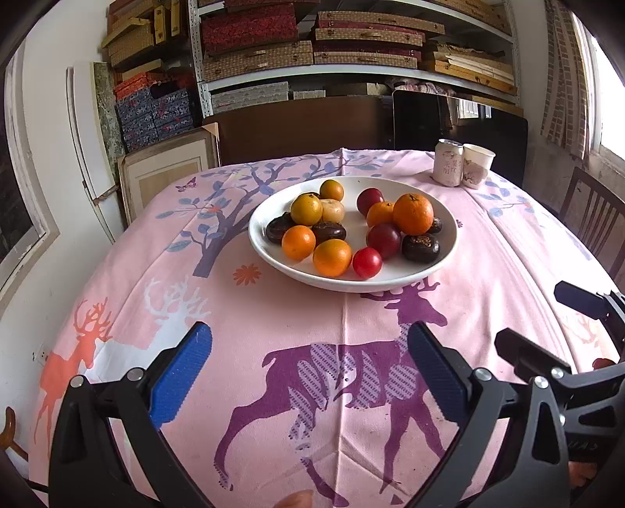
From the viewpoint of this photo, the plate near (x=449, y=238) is 9.3 in away.
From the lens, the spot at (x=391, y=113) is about 38.6 in away.
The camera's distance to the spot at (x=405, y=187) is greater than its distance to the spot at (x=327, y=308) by 4.9 in.
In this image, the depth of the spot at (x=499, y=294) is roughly 8.0 in.
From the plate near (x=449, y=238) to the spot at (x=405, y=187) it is 5.4 in.
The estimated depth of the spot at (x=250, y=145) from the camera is 42.0 in.
